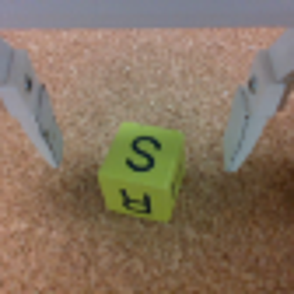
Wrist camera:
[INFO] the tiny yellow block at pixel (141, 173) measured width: 1.3 inches
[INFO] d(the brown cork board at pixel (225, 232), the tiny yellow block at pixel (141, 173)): 2.1 inches
